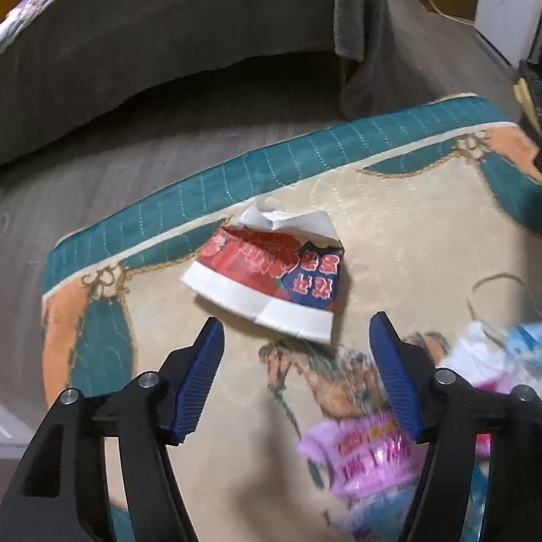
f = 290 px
**Where the crushed paper cup located at (270, 267) currently is, that's where the grey cover located at (296, 2) should go; what's the move in the camera's left/right, up/down and forward/back directions? Report lengths in m.**
left 0.014m, down 0.449m, back 0.210m

**If the fingers spread to 0.042m, is the crushed paper cup narrow enough for them?**
no

